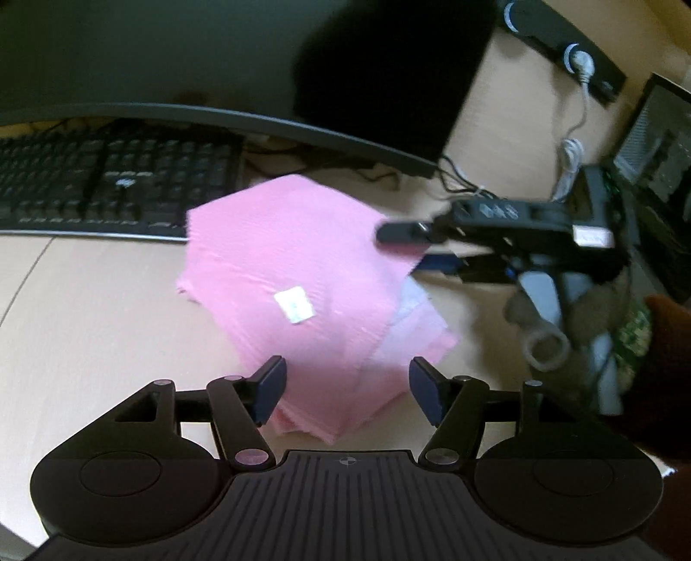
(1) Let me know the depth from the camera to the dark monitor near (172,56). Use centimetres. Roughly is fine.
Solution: Approximately 19 cm.
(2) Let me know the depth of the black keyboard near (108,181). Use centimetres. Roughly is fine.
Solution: Approximately 23 cm.
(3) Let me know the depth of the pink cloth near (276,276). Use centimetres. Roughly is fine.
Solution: Approximately 19 cm.
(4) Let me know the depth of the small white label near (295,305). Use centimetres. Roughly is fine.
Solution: Approximately 18 cm.
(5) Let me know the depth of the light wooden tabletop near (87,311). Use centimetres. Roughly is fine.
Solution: Approximately 19 cm.
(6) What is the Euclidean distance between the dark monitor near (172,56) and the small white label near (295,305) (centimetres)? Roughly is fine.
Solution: About 24 cm apart.
